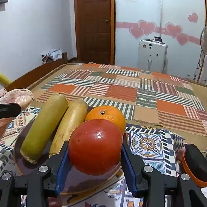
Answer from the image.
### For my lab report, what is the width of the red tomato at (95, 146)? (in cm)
4.2

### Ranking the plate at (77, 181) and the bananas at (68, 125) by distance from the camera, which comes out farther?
bananas

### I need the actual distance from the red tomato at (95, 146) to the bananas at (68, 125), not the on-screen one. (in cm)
10.1

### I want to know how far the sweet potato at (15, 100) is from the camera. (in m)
0.160

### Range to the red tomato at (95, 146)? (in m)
0.090

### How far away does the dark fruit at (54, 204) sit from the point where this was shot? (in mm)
125

